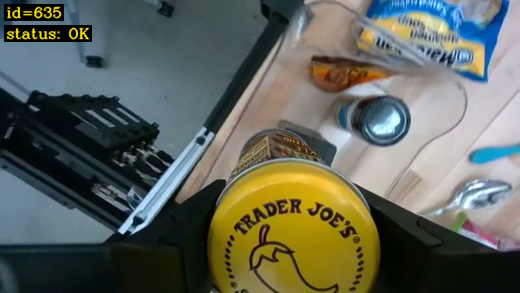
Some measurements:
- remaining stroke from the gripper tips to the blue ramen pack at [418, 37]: 195 mm.
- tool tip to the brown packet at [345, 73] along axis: 167 mm.
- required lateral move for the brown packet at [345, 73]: Right.
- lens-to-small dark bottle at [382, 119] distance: 224 mm.
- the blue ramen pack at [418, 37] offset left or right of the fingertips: 151 mm to the right.
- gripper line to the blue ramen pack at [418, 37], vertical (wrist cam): 68 mm up.
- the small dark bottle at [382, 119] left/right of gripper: Right.
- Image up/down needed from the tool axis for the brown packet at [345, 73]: Up.
